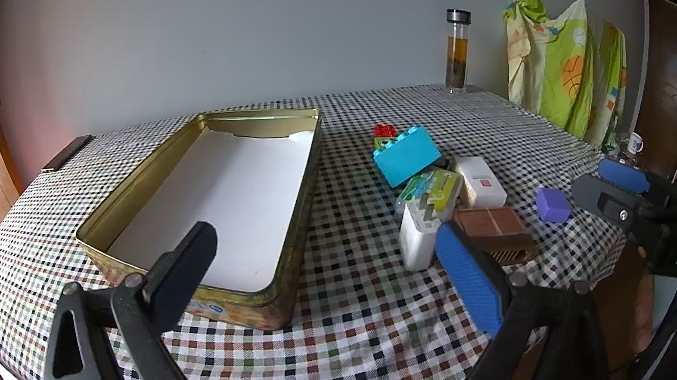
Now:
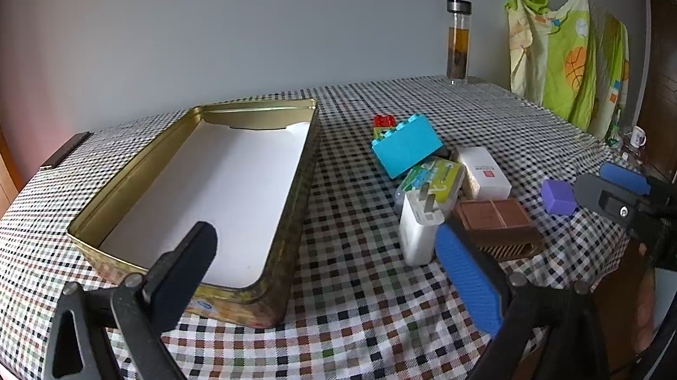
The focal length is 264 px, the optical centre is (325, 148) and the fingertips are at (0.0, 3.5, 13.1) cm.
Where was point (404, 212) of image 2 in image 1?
[404, 221]
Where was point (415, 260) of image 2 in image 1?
[414, 266]
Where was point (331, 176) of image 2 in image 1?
[334, 184]
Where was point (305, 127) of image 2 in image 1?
[309, 136]
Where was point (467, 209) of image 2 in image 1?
[464, 218]
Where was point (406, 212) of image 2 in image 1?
[407, 220]
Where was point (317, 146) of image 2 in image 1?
[319, 155]
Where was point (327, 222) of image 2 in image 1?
[330, 229]
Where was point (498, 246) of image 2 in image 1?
[493, 252]
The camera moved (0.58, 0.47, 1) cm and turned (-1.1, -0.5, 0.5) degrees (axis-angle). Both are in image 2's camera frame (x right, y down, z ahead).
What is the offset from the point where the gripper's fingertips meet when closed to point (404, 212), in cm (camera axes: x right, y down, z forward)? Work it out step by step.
Same point in image 1: (404, 221)
Lens distortion: small
Corrected for the turn = (404, 221) rotated by (1.1, 0.5, -0.5) degrees = (407, 215)
Parallax in x = 407 − 404 = 3 px, too small to triangulate
Depth by eye ≈ 18.1 cm
Right of the camera ≈ 5.7 cm
Down from the camera ≈ 4.7 cm
Offset = (right, down, depth) − fingertips = (5.7, 4.7, 18.1) − (0.0, 3.5, 13.1) = (5.7, 1.2, 5.0) cm
Between the fingers? no
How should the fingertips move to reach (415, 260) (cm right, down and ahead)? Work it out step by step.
Same point in image 1: (414, 266)
Lens distortion: too large to triangulate
Depth by eye ≈ 17.2 cm
Right of the camera ≈ 6.6 cm
Down from the camera ≈ 8.2 cm
Offset = (right, down, depth) − fingertips = (6.6, 8.2, 17.2) − (0.0, 3.5, 13.1) = (6.6, 4.7, 4.1) cm
Between the fingers? no
